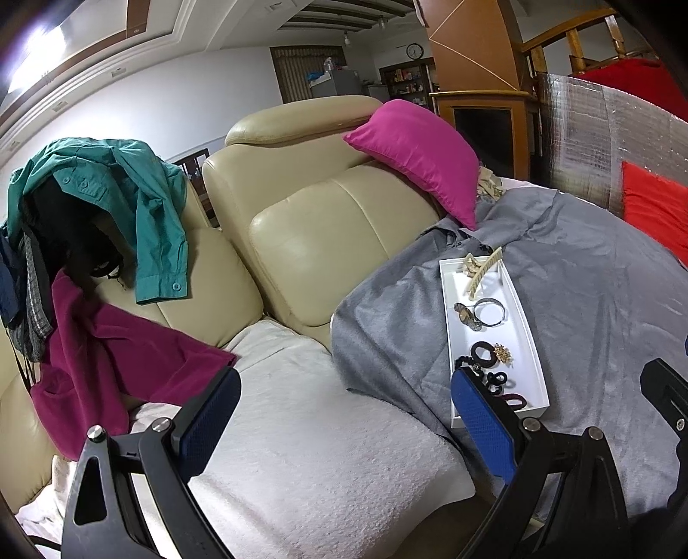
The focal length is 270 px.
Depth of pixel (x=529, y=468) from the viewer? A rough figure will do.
Close to 5 cm.
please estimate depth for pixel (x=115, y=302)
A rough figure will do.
It's about 39 cm away.
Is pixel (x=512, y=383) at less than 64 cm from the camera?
Yes.
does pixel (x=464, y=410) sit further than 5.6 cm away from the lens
Yes.
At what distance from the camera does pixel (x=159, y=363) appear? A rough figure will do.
Approximately 41 cm.
